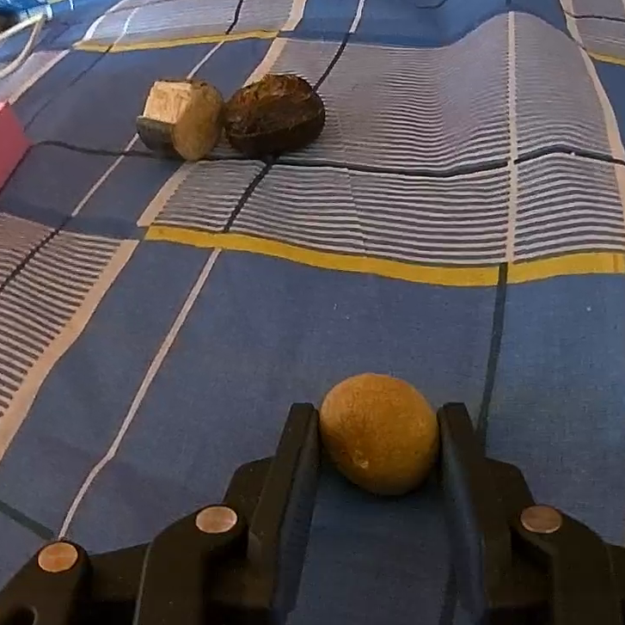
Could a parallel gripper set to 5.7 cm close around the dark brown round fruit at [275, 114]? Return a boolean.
true
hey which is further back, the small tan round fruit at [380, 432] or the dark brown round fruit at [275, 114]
dark brown round fruit
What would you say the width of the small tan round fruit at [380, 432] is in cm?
2.5
